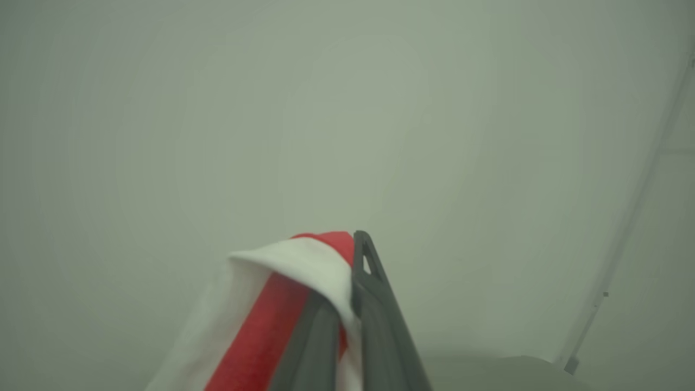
Query: How far away does pixel x=352, y=101 sit from the point where this was shot in inches? No need to be exact. Number only.
Result: 20
Query: Determine whether pixel x=197, y=95 or pixel x=490, y=247 is closer to the camera.
Result: pixel x=197, y=95
Query: How far into the scene is pixel x=589, y=20, counting from the camera in inches? No need to be exact. Number only.
Result: 22
Query: Depth reading at pixel x=315, y=17 in inches? No need to be exact. Number only.
Result: 17
Query: Distance from pixel x=440, y=90 to pixel x=208, y=165 in inches? No need to be exact. Number only.
Result: 19
Query: Which one is less deep in the scene, pixel x=208, y=165 or pixel x=440, y=90?
Result: pixel x=208, y=165
Query: For the log: distance between pixel x=352, y=101 and pixel x=490, y=247 in inches? No need to be exact. Number only.
Result: 21
